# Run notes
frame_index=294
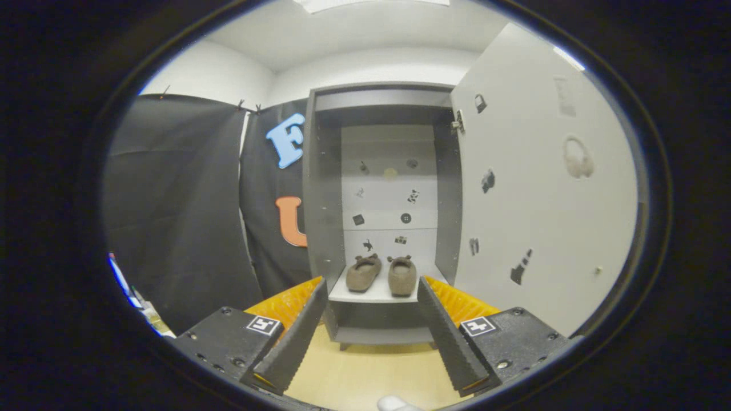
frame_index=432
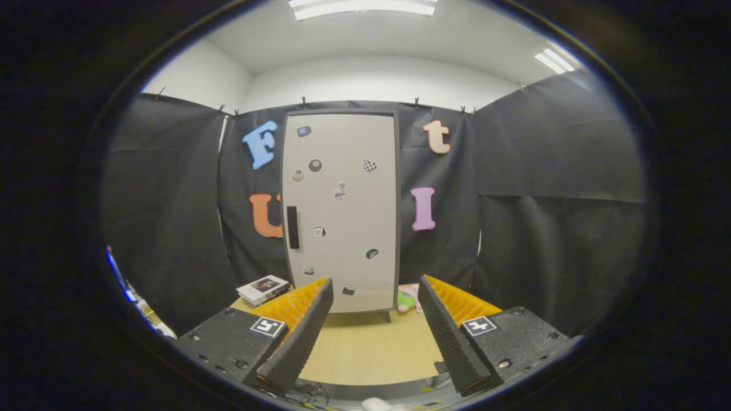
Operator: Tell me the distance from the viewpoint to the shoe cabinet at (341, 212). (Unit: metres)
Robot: 0.576
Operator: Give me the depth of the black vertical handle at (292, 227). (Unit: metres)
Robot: 0.555
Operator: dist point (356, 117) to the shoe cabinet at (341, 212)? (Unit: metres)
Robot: 0.377
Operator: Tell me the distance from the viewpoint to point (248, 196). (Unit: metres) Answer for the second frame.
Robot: 0.994
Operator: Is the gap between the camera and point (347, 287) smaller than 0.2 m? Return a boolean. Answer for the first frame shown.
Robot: false
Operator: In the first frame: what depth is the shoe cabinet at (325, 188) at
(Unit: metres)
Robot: 0.510
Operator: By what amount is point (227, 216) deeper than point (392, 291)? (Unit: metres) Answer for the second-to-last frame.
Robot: 0.377
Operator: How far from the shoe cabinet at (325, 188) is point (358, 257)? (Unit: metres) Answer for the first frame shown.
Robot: 0.320
